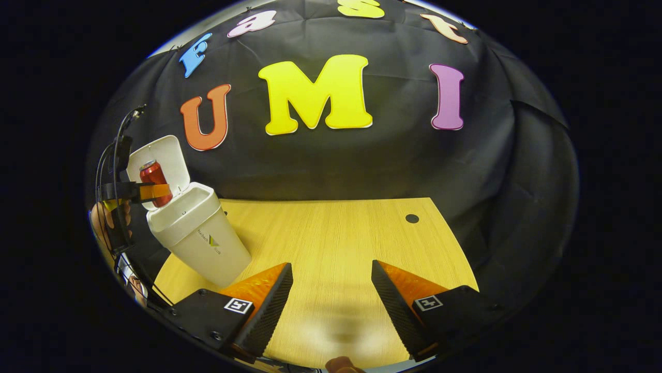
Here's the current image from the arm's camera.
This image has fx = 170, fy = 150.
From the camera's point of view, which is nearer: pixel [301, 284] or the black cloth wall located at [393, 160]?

pixel [301, 284]

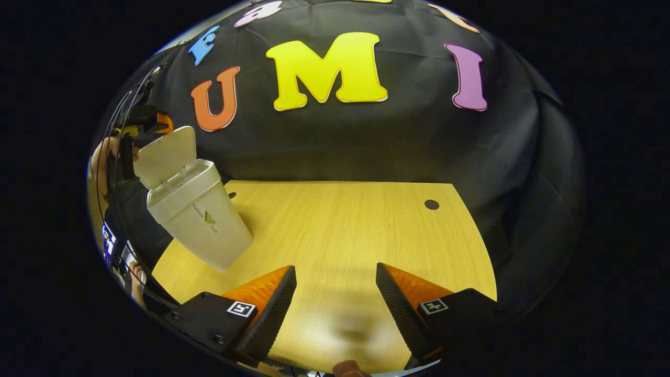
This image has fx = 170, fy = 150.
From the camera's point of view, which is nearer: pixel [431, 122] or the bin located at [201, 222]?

bin located at [201, 222]

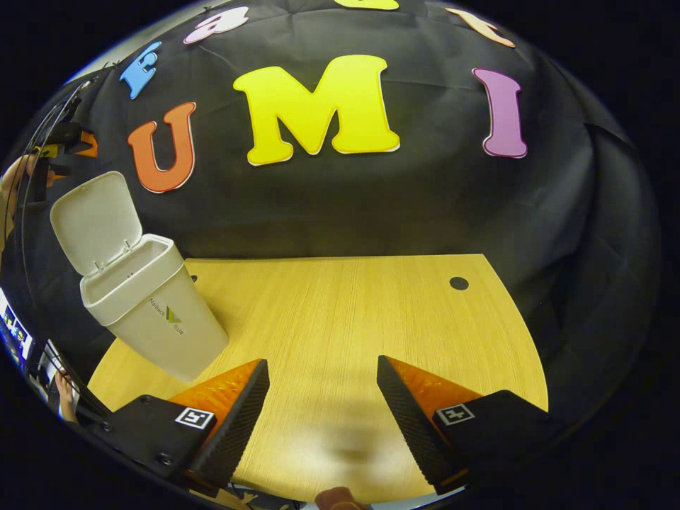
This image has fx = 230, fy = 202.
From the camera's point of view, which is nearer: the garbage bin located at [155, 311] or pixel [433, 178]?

garbage bin located at [155, 311]

